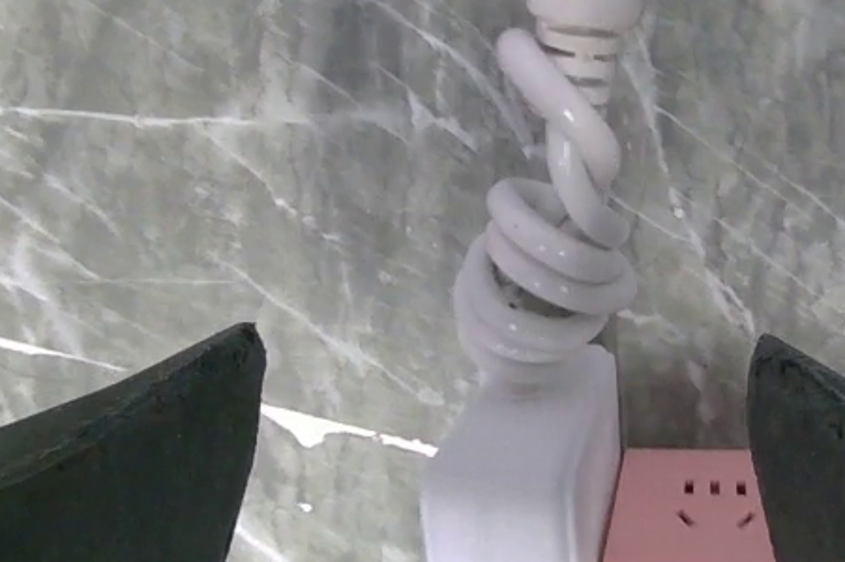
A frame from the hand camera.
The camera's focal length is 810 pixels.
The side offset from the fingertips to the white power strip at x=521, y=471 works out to 0.3 centimetres to the right.
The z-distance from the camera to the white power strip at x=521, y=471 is 15.6 centimetres.
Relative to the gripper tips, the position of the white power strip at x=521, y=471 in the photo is lower.
